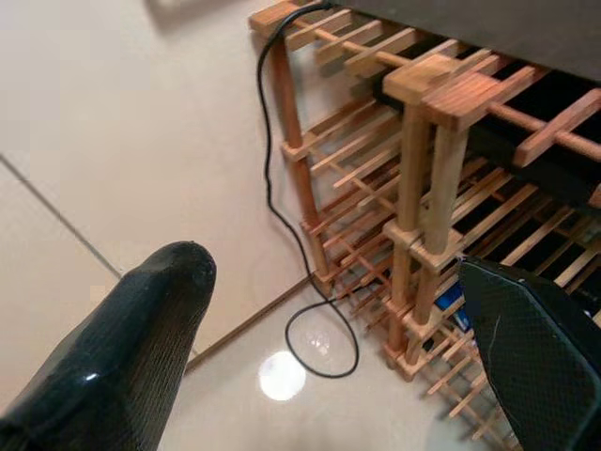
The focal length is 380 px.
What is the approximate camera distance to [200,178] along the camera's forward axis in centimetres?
50.0

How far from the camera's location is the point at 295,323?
34.13 inches

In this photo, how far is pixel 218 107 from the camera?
0.456 metres

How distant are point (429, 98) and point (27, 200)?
40.4cm

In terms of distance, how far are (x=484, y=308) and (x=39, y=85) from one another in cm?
40.6

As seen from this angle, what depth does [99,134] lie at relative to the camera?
0.395m

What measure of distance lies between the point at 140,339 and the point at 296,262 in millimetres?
694

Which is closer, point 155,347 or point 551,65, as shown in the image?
point 155,347

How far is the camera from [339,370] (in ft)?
2.615

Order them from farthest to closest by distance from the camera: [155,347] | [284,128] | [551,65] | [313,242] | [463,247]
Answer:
[313,242]
[284,128]
[463,247]
[551,65]
[155,347]

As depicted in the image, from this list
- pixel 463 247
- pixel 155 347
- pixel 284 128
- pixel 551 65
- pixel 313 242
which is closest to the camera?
pixel 155 347

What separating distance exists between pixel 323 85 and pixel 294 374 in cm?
58.4

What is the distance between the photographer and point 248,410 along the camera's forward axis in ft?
2.557

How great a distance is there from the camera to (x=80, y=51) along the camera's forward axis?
13.44 inches

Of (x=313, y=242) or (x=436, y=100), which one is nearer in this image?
(x=436, y=100)

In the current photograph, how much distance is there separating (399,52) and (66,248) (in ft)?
1.406

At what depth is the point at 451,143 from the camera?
0.281m

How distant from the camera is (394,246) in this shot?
488 millimetres

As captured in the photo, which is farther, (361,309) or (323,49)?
(361,309)

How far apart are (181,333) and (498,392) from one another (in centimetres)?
6.9

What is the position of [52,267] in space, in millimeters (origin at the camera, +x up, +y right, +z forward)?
(-44, -304, 453)

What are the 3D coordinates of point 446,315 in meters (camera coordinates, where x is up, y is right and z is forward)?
(-0.122, 0.202, 0.546)

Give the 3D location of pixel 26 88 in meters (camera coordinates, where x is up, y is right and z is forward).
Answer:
(0.127, -0.250, 0.337)
